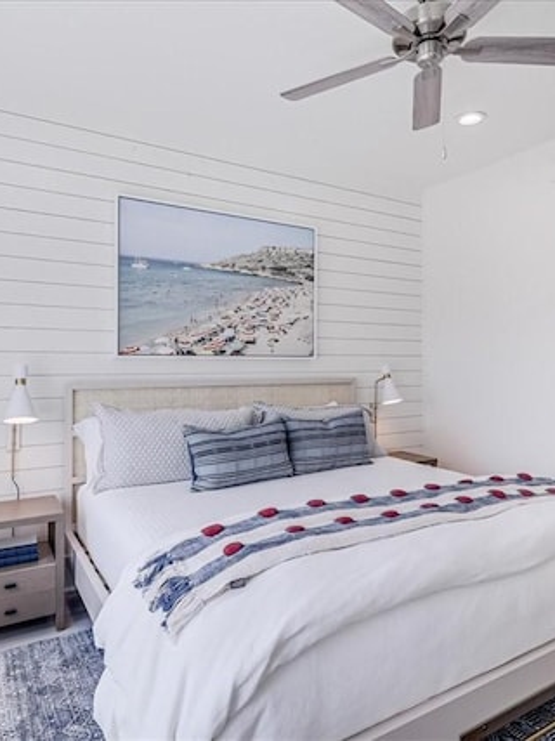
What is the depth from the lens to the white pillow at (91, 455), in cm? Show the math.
Edge pixels: (84, 418), (97, 480)
Actual size parallel to the image plane: about 33.4 cm
Size in pixels = sqrt((97 - 84)^2 + (480 - 418)^2) = 63 px
Focal length: about 540 px
Distance from the camera = focal length * actual size / size in pixels = 540 * 33.4 / 63 = 286.3 cm
